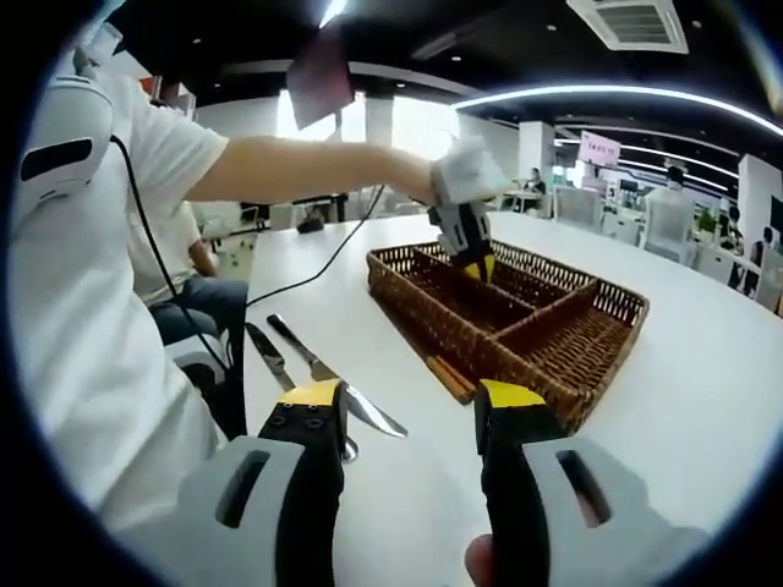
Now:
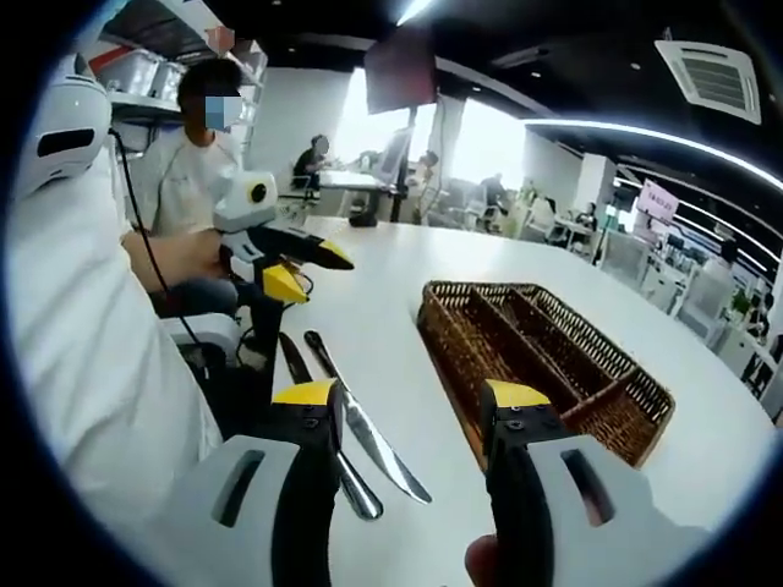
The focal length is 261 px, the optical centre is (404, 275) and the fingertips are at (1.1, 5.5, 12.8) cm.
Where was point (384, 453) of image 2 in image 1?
[367, 408]
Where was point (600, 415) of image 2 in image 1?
[571, 329]
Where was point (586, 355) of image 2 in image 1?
[538, 278]
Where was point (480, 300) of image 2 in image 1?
[425, 258]
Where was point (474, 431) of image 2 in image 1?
[438, 364]
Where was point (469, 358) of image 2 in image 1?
[423, 306]
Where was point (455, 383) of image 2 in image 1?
[412, 328]
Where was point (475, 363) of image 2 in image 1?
[431, 309]
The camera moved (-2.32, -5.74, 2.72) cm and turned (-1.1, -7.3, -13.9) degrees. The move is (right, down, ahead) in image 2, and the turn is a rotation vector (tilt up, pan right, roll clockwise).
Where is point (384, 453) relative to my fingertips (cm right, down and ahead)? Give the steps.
In image 1: (367, 408)
Lens distortion: too large to triangulate
Depth by eye ≈ 17.3 cm
Right of the camera ≈ -1.6 cm
Down from the camera ≈ 14.4 cm
From the fingertips = (right, down, depth) − fingertips = (-1.6, 14.4, 17.3) − (1.1, 5.5, 12.8) = (-2.7, 8.9, 4.5) cm
Is that point where the fingertips would close? no
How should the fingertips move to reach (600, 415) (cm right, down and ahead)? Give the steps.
In image 1: (571, 329)
Lens distortion: too large to triangulate
Depth by eye ≈ 21.1 cm
Right of the camera ≈ 23.4 cm
Down from the camera ≈ 16.9 cm
From the fingertips = (right, down, depth) − fingertips = (23.4, 16.9, 21.1) − (1.1, 5.5, 12.8) = (22.3, 11.4, 8.3) cm
Is that point where the fingertips would close? no
